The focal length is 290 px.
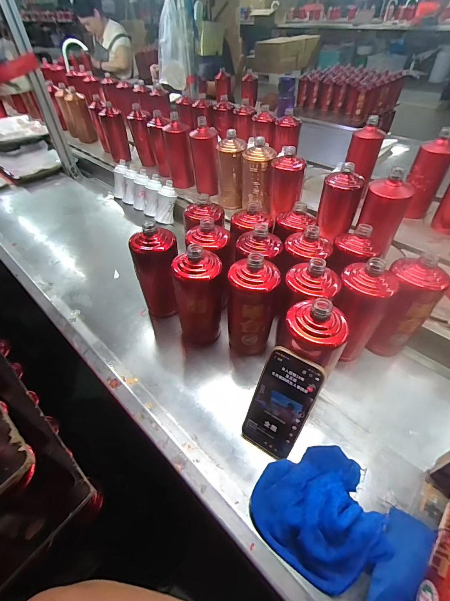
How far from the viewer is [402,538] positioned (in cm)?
33.1

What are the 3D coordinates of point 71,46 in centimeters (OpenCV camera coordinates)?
(-79.0, -130.9, 149.4)

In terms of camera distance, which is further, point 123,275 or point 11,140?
point 11,140

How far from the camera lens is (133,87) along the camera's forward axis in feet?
3.817

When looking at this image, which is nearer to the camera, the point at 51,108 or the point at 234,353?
the point at 234,353

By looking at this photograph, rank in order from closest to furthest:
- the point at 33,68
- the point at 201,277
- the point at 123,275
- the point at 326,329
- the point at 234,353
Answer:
the point at 326,329 < the point at 201,277 < the point at 234,353 < the point at 123,275 < the point at 33,68

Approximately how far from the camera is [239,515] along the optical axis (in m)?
0.366

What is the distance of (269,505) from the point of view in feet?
1.176

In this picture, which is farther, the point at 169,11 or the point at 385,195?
the point at 169,11

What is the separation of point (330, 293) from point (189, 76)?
3.886 feet

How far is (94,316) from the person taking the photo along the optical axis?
61.9cm

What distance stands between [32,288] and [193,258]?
1.378ft

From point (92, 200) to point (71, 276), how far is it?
0.533m

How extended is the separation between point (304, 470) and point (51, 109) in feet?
3.726

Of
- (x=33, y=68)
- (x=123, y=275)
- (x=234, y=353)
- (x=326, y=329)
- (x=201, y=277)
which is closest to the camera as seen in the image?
(x=326, y=329)

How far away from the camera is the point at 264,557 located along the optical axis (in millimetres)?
336

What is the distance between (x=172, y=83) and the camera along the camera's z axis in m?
1.247

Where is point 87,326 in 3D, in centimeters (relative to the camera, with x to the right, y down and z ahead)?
(-28.1, 5.3, 59.2)

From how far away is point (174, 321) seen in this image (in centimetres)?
61.3

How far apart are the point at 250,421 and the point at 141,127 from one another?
3.105 ft

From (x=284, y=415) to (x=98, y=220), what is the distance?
109.2 centimetres

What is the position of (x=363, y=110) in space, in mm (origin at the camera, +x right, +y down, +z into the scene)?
(814, -1113, 1702)

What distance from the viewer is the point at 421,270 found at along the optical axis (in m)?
0.449
